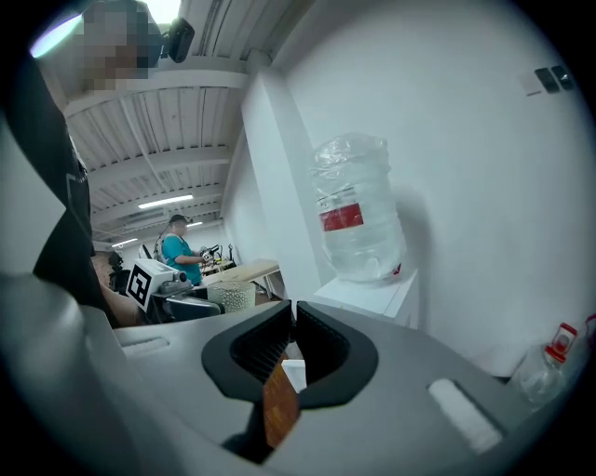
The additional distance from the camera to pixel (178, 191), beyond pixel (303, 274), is 1855 mm.
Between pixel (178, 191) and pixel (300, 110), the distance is 3517 mm.
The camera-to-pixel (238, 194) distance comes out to 2536 mm.
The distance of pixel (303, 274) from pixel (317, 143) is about 879 mm.
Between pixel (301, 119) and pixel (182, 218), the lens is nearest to pixel (301, 119).
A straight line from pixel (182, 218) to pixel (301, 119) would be 1605 mm long.
